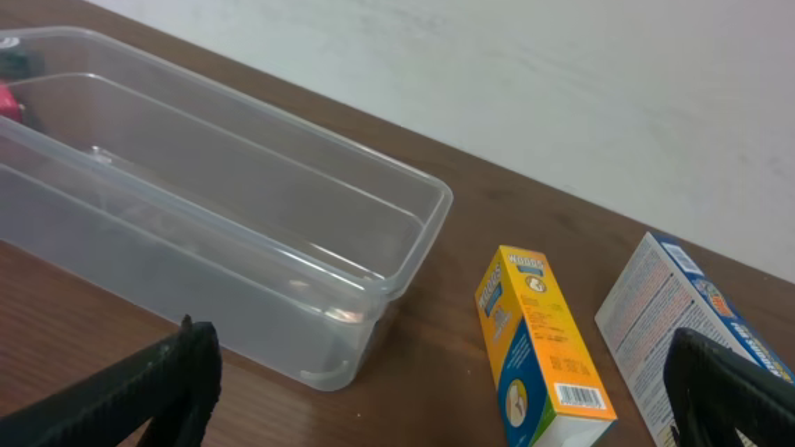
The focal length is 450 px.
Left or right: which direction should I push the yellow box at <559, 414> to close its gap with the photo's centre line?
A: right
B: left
B
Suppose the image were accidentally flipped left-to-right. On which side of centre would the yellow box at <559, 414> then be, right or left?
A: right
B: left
B
